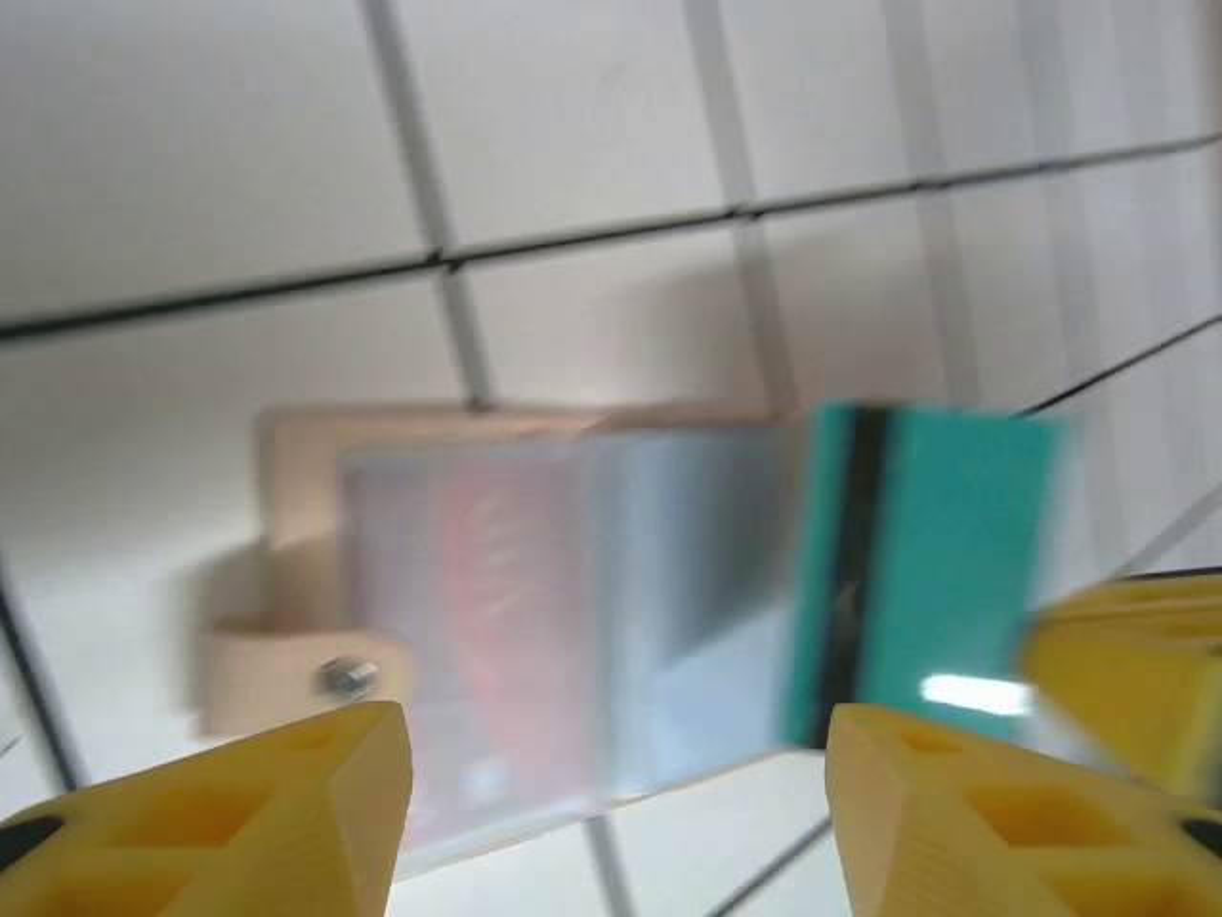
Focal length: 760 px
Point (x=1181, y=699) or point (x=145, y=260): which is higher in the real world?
Point (x=1181, y=699).
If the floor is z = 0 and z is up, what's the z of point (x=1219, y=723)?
Around 11.5 centimetres.
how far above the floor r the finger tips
Around 9.1 centimetres.
